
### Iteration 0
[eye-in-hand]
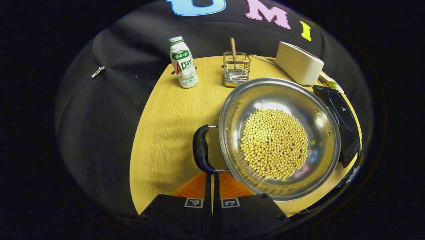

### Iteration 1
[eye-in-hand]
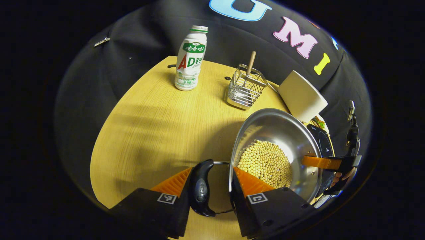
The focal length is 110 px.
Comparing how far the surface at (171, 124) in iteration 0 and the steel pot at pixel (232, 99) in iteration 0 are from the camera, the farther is the surface at (171, 124) in iteration 0.
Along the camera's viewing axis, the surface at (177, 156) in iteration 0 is 0.199 m out.
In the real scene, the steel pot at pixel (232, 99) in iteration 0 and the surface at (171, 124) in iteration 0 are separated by 0.159 m, point to point.
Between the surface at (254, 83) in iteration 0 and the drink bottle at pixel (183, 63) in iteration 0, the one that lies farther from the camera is the drink bottle at pixel (183, 63) in iteration 0.
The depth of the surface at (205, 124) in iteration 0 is 0.240 m.
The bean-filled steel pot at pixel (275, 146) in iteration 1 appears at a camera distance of 0.217 m.
